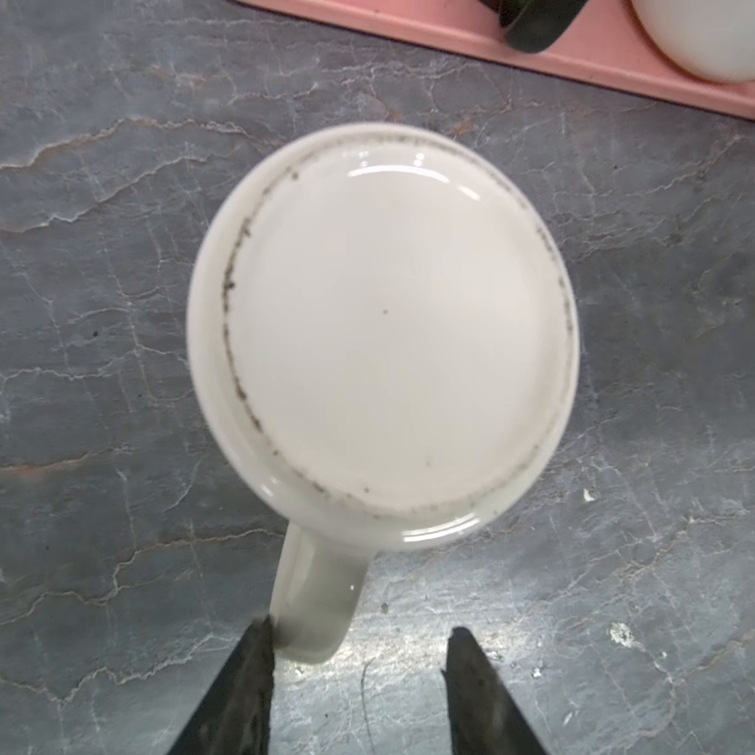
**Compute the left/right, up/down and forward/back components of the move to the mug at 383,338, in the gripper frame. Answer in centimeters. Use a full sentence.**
Measured from the fingertips in the tool frame, the mug at 383,338 lies 0.5 centimeters right, 5.8 centimeters up and 1.9 centimeters forward.

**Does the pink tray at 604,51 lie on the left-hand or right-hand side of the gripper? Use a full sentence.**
The side of the gripper that the pink tray at 604,51 is on is the right.

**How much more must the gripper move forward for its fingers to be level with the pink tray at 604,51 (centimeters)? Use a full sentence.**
Only counting the approach direction, the pink tray at 604,51 is forward of the fingertip plane by 17.8 centimeters.

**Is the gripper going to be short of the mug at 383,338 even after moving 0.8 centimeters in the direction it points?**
Yep

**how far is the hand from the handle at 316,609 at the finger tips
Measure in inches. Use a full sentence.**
Measured from the fingertips, the handle at 316,609 is 0.5 inches away.

